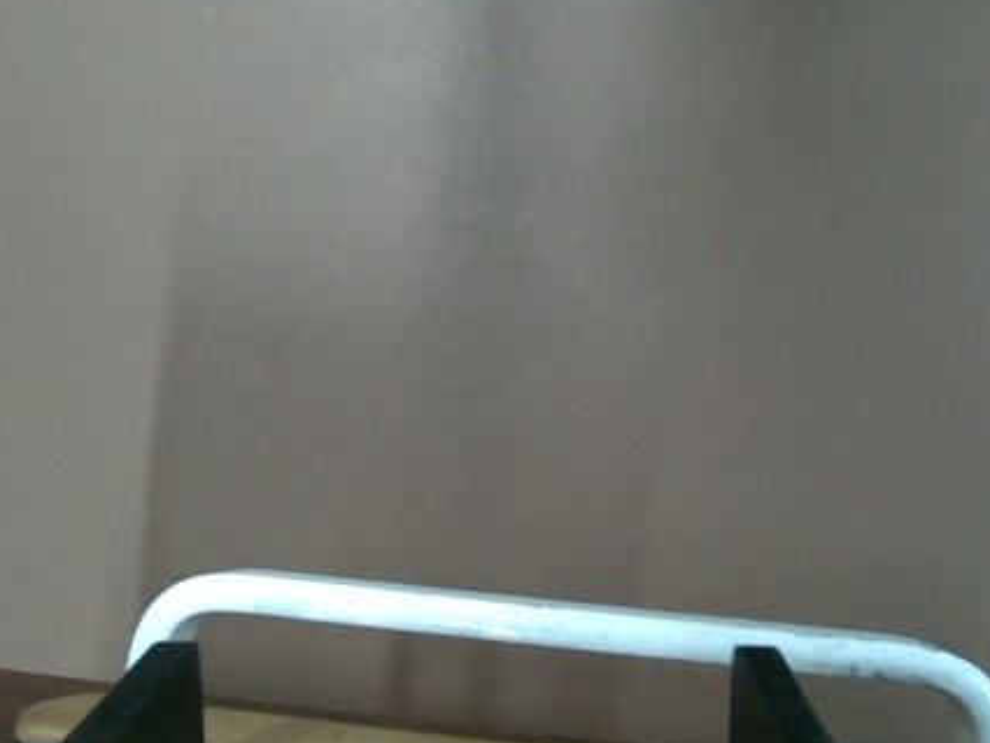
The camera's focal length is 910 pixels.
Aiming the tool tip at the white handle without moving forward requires 103 mm to the right and 16 mm down.
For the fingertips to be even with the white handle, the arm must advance 12 mm.
